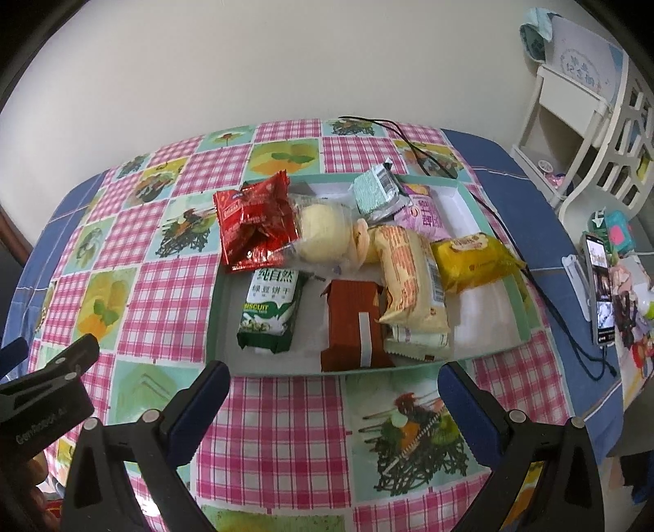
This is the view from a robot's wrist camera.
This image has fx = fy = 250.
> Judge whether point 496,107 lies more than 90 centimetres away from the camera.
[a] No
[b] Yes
a
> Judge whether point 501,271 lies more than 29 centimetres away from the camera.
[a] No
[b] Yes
a
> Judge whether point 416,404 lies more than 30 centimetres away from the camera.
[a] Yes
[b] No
b
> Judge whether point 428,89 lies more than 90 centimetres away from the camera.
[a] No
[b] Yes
a
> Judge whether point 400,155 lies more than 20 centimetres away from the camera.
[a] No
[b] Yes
b
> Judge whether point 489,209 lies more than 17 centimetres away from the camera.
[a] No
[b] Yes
b
